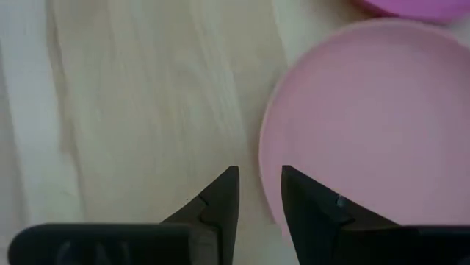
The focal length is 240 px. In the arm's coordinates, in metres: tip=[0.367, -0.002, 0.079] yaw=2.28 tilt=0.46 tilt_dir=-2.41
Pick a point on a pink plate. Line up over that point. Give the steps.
Pink plate: pixel (366, 124)
Spot straight below the gripper: (251, 167)
Error right in the image ≈ 0.093 m
Error up in the image ≈ 0.035 m
Image right, in the arm's axes = (cos(yaw), sin(yaw)) = (cos(2.28), sin(2.28)) = (-0.651, 0.759)
Image up, in the arm's axes = (-sin(yaw), cos(yaw)) = (-0.759, -0.651)
Move = error right × image right + error up × image up = 0.093 × (-0.651, 0.759) + 0.035 × (-0.759, -0.651) = (-0.087, 0.048) m
Target = tip + move = (0.367, -0.002) + (-0.087, 0.048) = (0.280, 0.046) m
Distance to move = √((-0.087)² + 0.048²) = 0.099 m
Lined up before the move (within 0.02 m)? 0.099 ≥ 0.02, so no
